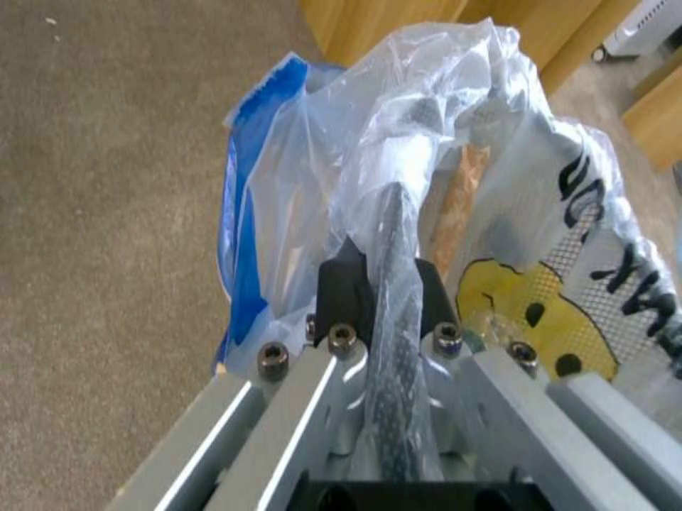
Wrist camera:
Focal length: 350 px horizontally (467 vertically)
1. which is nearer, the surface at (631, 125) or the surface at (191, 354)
The surface at (191, 354)
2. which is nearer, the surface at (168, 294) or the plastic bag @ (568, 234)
The plastic bag @ (568, 234)
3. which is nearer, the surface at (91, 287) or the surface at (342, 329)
The surface at (342, 329)
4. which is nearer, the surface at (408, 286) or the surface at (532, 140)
The surface at (408, 286)
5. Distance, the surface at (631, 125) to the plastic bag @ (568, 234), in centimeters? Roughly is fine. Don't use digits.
One hundred fifty-six centimetres
